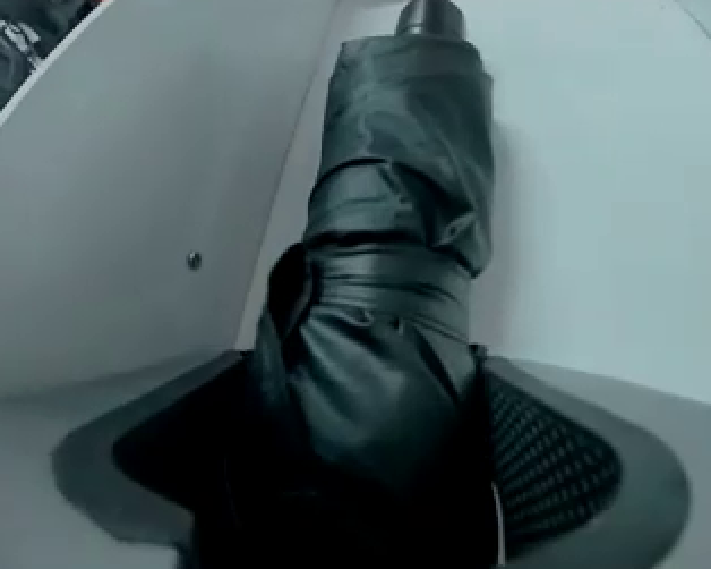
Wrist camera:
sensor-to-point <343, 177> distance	10.1 cm
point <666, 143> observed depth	12.2 cm
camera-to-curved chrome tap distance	not in this picture
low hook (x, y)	not in frame
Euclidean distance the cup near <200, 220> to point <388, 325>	can't see any cup
